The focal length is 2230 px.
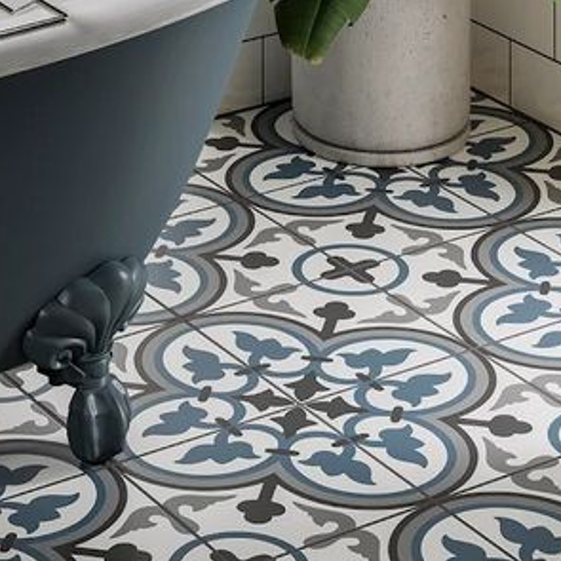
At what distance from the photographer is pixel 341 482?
11.5 feet

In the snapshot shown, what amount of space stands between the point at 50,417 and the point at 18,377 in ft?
0.51

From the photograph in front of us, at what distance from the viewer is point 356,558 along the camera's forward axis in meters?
3.31

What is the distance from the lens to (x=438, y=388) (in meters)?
3.79

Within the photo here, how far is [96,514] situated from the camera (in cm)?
342

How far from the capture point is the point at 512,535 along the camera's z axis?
11.1ft

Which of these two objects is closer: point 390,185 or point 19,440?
point 19,440

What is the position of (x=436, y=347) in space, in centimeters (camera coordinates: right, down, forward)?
(27, 12, 393)

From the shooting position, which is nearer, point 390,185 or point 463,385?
point 463,385

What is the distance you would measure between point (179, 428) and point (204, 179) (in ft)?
3.37

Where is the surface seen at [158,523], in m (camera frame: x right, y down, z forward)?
(-0.19, 0.37, 3.40)

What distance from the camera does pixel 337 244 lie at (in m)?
4.31

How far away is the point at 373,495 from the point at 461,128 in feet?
4.68

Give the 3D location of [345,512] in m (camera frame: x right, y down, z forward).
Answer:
(0.10, 0.35, 3.43)

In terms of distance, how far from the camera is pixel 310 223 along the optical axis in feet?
14.4

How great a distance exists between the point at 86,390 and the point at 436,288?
87cm

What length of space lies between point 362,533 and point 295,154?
58.3 inches

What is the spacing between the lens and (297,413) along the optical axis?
371 cm

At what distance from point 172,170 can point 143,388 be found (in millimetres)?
488

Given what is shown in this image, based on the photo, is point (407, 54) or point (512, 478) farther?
point (407, 54)

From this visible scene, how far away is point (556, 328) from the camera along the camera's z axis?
4.00 metres
